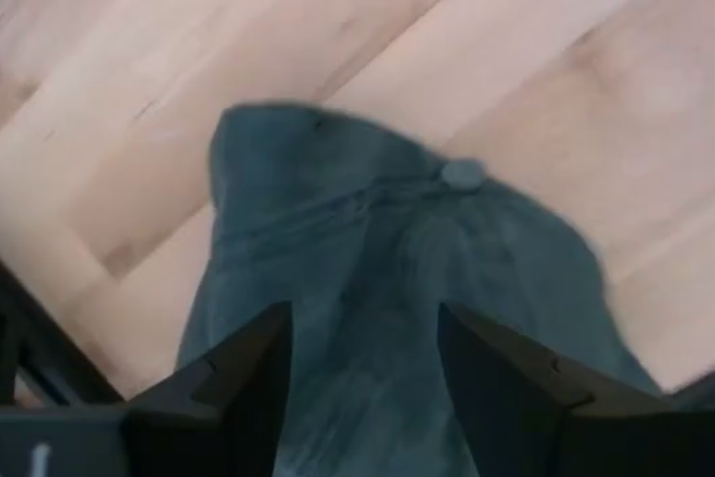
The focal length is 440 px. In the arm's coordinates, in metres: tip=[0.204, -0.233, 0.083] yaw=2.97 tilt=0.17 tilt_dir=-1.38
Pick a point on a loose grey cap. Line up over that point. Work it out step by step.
Loose grey cap: pixel (406, 297)
Where the gripper would land: (363, 254)
Gap right in the picture ≈ 0.020 m
Gap up in the picture ≈ -0.020 m
Picture right, in the arm's axes = (cos(yaw), sin(yaw)) = (cos(2.97), sin(2.97)) = (-0.985, 0.171)
Picture up, in the arm's axes = (-sin(yaw), cos(yaw)) = (-0.171, -0.985)
Move = gap right * picture right + gap up * picture up = 0.020 * (-0.985, 0.171) + (-0.020) * (-0.171, -0.985) = (-0.016, 0.023) m
New position = tip + move = (0.204, -0.233) + (-0.016, 0.023) = (0.188, -0.210) m
Distance to move = sqrt((-0.016)^2 + 0.023^2) = 0.028 m
Already lined up (within 0.02 m)? 0.028 >= 0.02, so no
